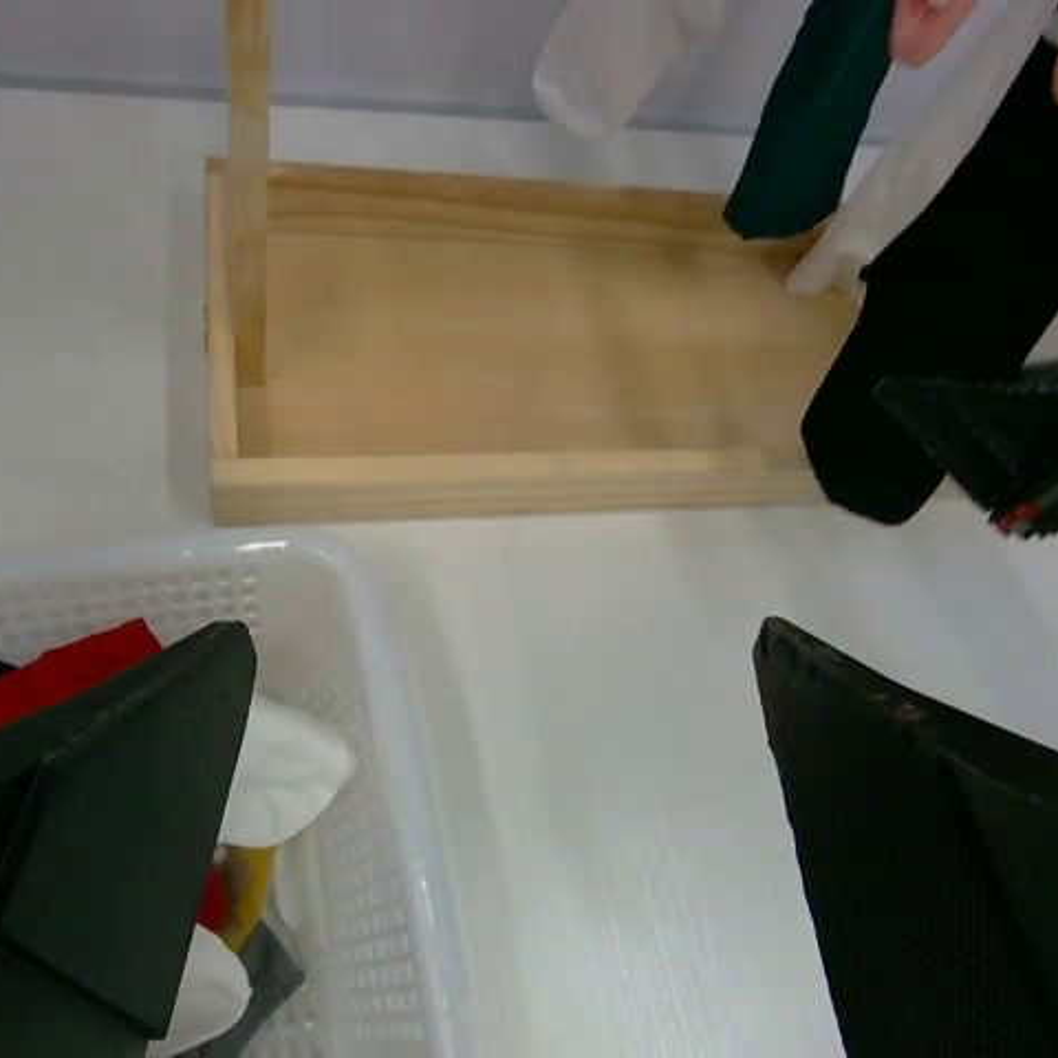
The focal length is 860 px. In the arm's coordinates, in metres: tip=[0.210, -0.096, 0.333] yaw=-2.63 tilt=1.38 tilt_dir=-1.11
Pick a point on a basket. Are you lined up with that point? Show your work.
Basket: at (386, 986)
Where the gripper would land if it went straight down: (362, 851)
Offset right in the picture ≈ 0.014 m
Offset up in the picture ≈ -0.050 m
Picture right, in the arm's axes = (cos(yaw), sin(yaw)) = (cos(-2.63), sin(-2.63)) = (-0.872, -0.490)
Picture up, in the arm's axes = (-sin(yaw), cos(yaw)) = (0.490, -0.872)
Move = offset right × picture right + offset up × picture up = 0.014 × (-0.872, -0.490) + (-0.050) × (0.490, -0.872) = (-0.037, 0.037) m
New position = tip + move = (0.210, -0.096) + (-0.037, 0.037) = (0.173, -0.059) m
Distance to move = √((-0.037)² + 0.037²) = 0.052 m
Lined up (within 0.02 m)? 0.052 ≥ 0.02, so no
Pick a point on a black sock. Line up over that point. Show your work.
Black sock: at (970, 285)
Where the gripper would land if it went straight down: (362, 851)
Offset right in the picture ≈ 0.250 m
Offset up in the picture ≈ 0.236 m
Picture right, in the arm's axes = (cos(yaw), sin(yaw)) = (cos(-2.63), sin(-2.63)) = (-0.872, -0.490)
Picture up, in the arm's axes = (-sin(yaw), cos(yaw)) = (0.490, -0.872)
Move = offset right × picture right + offset up × picture up = 0.250 × (-0.872, -0.490) + 0.236 × (0.490, -0.872) = (-0.102, -0.328) m
New position = tip + move = (0.210, -0.096) + (-0.102, -0.328) = (0.108, -0.424) m
Distance to move = √((-0.102)² + (-0.328)²) = 0.343 m
Lined up before moving (within 0.02 m)? 0.343 ≥ 0.02, so no
